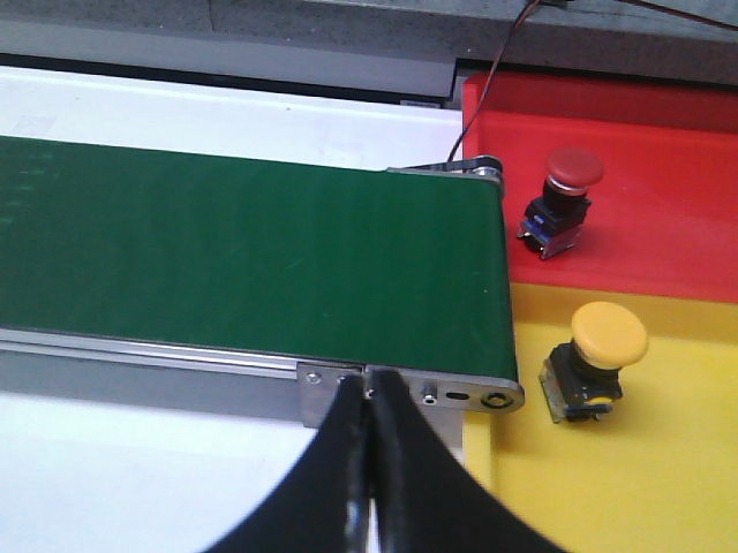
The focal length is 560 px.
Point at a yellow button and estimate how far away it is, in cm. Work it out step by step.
Position in the image: (611, 336)
Edges: (573, 335), (646, 335)
Span in the image = 646 - 573 = 73 px
Actual span ~ 3.6 cm
Depth = focal length * actual span / span in the image = 560 * 3.6 / 73 = 27.6 cm
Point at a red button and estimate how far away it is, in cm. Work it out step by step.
Position in the image: (574, 167)
Edges: (547, 167), (602, 167)
Span in the image = 602 - 547 = 55 px
Actual span ~ 3.5 cm
Depth = focal length * actual span / span in the image = 560 * 3.5 / 55 = 35.6 cm
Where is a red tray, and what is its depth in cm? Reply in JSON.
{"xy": [660, 235], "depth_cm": 43.7}
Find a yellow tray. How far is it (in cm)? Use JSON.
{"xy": [637, 480], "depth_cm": 31.4}
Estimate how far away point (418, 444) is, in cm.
8.4
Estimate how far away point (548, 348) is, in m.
0.368
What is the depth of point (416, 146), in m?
0.503
